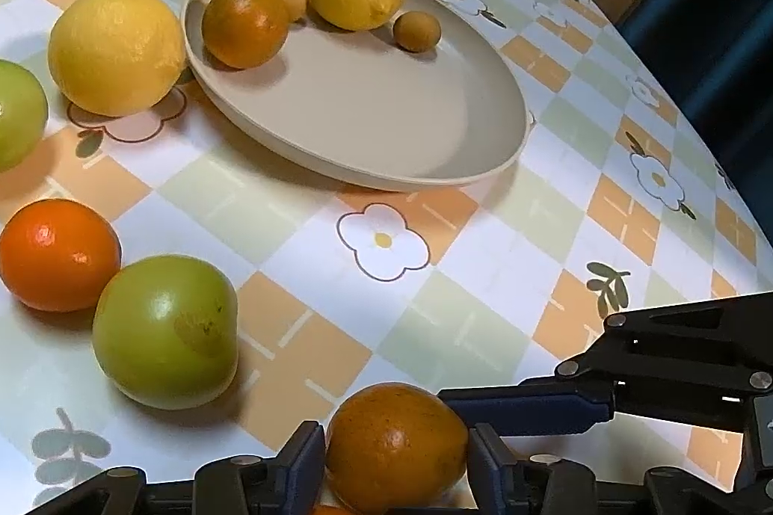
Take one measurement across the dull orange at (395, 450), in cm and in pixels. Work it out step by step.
Actual size ≈ 3.8 cm
Opposite edges: (377, 384), (411, 506)
Size in the image = √((411 - 377)² + (506 - 384)²) = 127 px
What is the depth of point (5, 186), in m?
0.18
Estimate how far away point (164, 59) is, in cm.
19.4
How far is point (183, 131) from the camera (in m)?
0.23
